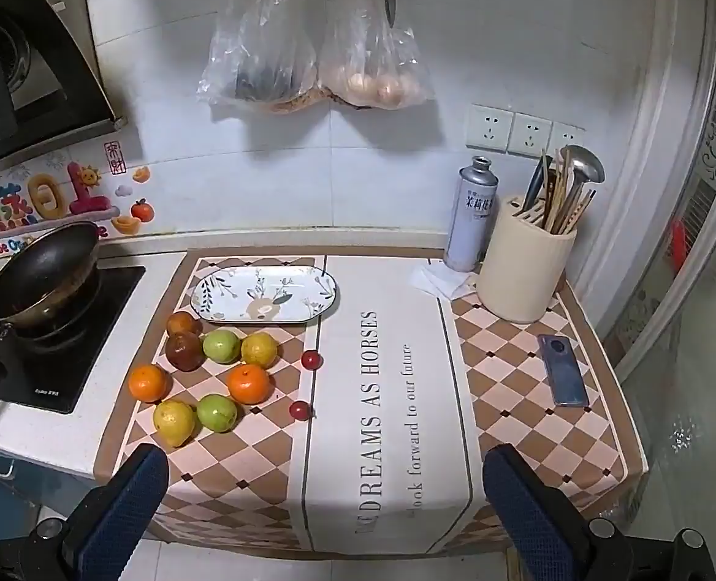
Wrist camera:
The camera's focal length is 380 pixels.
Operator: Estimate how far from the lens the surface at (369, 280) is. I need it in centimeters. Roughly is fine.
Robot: 77
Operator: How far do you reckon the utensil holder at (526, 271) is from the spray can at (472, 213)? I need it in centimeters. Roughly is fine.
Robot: 16
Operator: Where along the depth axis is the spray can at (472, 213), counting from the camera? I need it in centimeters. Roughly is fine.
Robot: 71
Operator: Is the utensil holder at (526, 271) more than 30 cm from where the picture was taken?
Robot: Yes.
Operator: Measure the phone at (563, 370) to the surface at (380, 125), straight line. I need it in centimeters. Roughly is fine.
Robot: 56
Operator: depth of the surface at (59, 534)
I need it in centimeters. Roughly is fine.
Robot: 5
